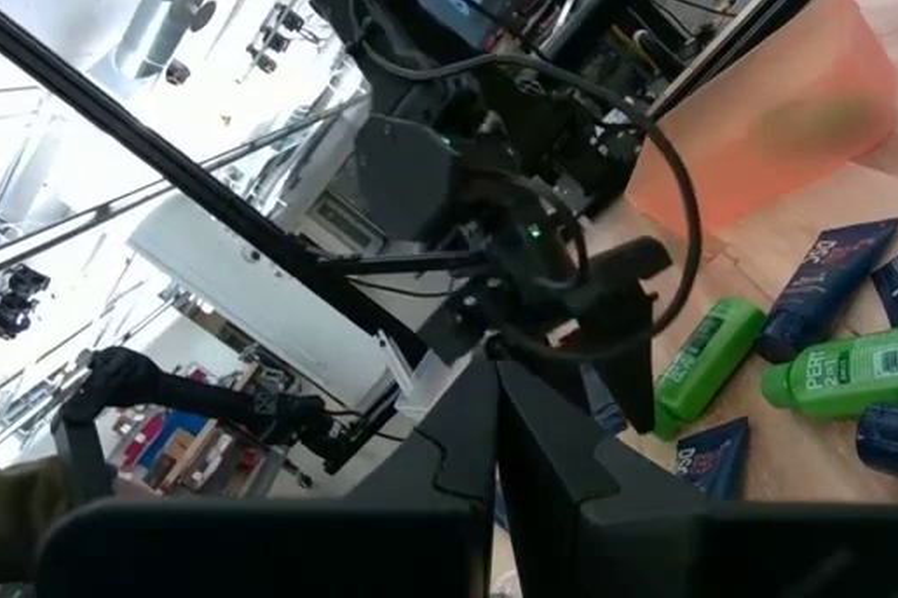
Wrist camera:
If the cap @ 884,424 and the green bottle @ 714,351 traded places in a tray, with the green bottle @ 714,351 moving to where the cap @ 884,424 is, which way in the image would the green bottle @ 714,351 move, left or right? right
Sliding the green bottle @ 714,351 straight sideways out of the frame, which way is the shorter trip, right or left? right
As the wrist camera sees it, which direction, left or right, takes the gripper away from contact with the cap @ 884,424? left
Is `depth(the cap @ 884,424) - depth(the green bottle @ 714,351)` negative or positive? negative
